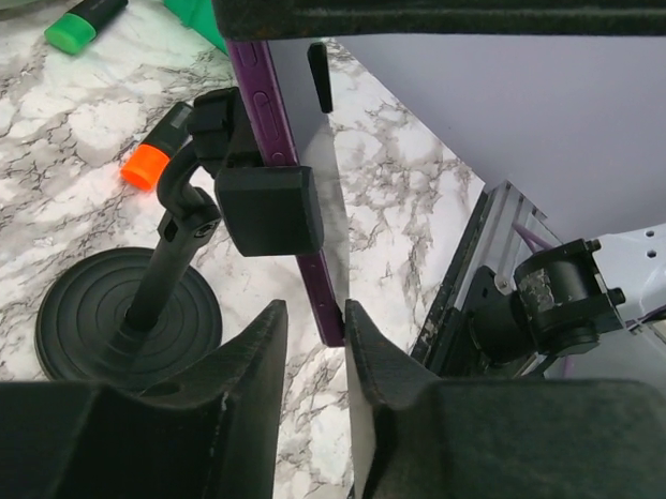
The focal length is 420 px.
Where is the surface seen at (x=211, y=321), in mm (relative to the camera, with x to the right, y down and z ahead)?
(-87, 52, 301)

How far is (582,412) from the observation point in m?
0.032

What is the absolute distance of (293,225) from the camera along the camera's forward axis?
0.340 feet

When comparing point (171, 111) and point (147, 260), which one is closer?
point (147, 260)

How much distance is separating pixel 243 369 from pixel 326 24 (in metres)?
0.065

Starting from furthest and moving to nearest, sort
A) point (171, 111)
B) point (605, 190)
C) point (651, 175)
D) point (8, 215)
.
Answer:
point (605, 190)
point (651, 175)
point (171, 111)
point (8, 215)

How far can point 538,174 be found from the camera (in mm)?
638

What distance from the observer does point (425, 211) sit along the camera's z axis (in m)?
0.522

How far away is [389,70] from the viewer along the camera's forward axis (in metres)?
0.638

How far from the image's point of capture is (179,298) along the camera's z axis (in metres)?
0.294

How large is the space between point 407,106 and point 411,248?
291 millimetres

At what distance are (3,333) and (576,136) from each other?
664mm

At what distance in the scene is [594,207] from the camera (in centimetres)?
62.8

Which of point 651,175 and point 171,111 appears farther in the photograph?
point 651,175

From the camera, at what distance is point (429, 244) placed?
494 mm

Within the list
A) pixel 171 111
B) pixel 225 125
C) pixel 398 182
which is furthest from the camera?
pixel 398 182

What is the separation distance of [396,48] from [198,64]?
1.019ft

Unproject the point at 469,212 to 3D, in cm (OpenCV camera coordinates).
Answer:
(18.7, -5.1, 57.6)

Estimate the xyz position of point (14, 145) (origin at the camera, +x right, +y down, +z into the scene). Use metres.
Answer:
(-0.228, -0.075, 0.300)

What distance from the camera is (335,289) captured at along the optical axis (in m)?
0.133

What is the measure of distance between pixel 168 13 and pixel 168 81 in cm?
10.6

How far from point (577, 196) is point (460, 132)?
20.1 cm
